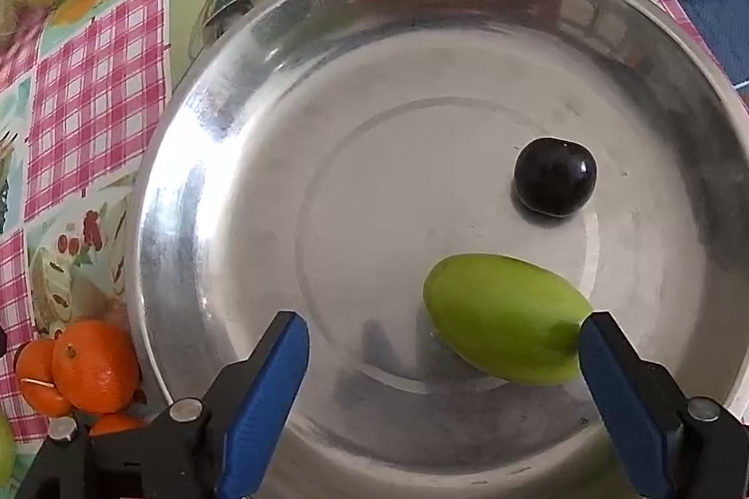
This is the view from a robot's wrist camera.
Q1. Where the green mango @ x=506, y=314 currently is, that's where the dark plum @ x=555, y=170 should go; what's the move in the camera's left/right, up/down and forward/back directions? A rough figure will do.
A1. 2 centimetres left; 4 centimetres down; 2 centimetres back.

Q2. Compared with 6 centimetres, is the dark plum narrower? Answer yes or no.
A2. Yes.

